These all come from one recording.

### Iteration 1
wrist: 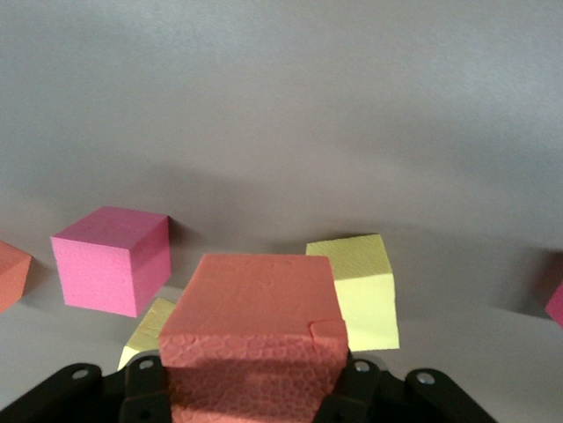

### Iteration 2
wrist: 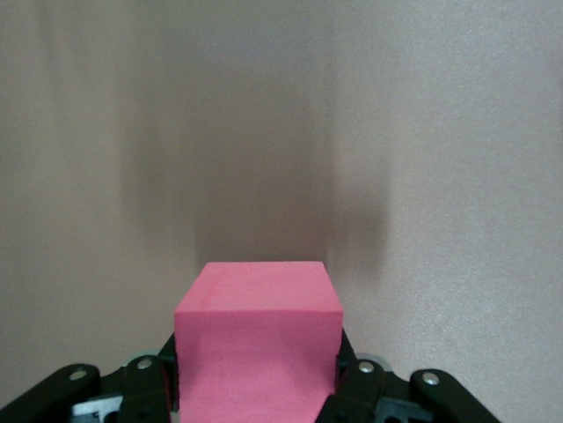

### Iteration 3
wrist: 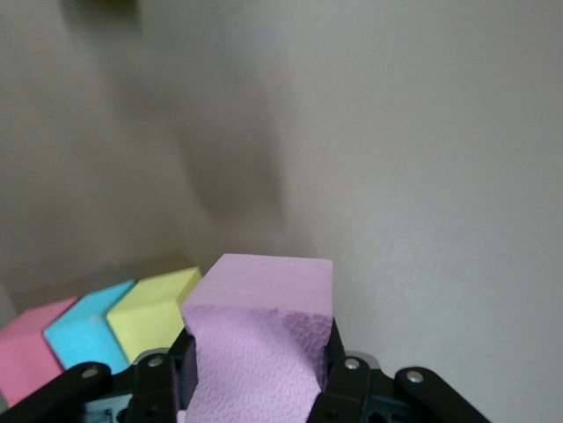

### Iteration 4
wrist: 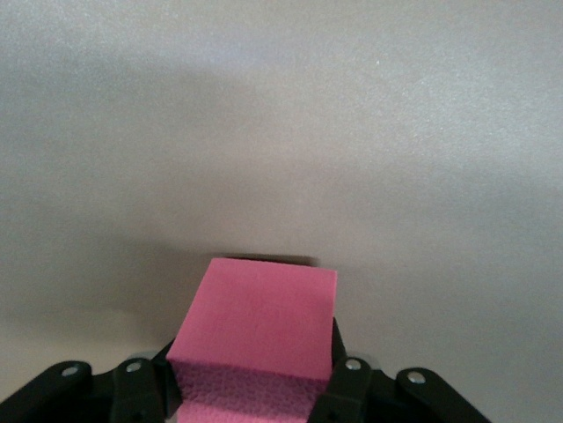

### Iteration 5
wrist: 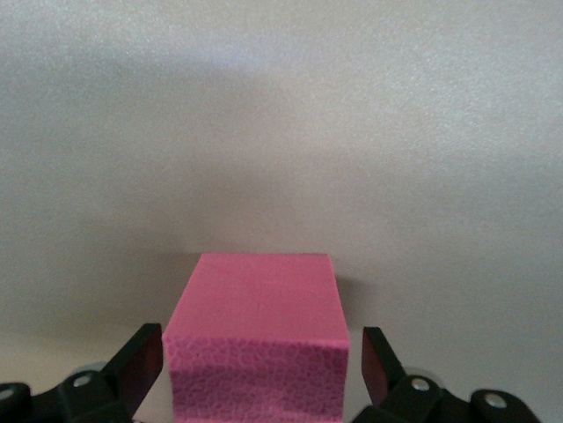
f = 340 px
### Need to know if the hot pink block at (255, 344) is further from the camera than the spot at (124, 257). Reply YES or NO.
NO

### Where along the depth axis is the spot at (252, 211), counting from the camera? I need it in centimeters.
15.0 cm

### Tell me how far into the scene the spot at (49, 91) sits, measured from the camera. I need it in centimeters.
13.4 cm

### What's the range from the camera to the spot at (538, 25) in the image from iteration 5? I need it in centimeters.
12.7 cm

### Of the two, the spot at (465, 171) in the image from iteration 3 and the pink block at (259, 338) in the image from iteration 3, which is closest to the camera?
The pink block at (259, 338) in the image from iteration 3

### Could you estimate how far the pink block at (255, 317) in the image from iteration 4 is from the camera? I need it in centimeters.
12.9 cm

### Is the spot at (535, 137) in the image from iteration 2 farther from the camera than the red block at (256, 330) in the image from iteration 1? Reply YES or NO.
YES

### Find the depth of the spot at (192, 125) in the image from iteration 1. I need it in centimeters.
25.5 cm

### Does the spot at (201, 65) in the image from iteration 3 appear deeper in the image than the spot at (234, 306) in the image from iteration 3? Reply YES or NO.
YES

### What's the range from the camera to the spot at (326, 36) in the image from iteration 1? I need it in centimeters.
22.1 cm

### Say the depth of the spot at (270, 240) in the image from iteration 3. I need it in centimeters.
30.7 cm

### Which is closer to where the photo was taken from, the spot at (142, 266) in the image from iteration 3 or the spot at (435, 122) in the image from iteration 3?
The spot at (435, 122) in the image from iteration 3

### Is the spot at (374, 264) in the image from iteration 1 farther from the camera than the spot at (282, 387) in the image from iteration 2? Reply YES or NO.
YES

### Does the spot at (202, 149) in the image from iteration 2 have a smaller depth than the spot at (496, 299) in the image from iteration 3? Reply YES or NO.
YES

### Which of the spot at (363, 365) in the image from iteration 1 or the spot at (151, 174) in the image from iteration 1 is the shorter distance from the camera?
The spot at (363, 365) in the image from iteration 1

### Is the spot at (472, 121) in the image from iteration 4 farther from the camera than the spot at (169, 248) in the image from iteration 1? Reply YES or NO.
NO

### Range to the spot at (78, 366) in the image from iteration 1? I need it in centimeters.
10.8 cm

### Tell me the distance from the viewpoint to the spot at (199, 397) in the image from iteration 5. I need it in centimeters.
11.1 cm

